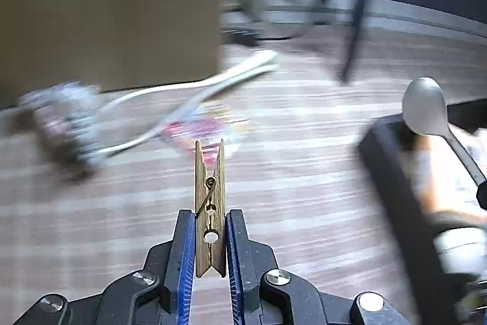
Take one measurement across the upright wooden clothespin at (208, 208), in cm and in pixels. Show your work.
True size: about 1.2 cm
Endpoints: (194, 209), (225, 208)
Apparent size = sqrt((225 - 194)^2 + (209 - 208)^2) = 31 px
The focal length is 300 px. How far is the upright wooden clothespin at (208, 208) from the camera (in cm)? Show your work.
Depth = focal length * true size / apparent size = 300 * 1.2 / 31 = 11.6 cm
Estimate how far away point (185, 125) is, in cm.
30.2
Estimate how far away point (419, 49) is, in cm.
41.7
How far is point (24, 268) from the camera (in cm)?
21.1
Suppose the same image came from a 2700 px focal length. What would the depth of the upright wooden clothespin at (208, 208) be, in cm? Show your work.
Depth = focal length * true size / apparent size = 2700 * 1.2 / 31 = 104.5 cm
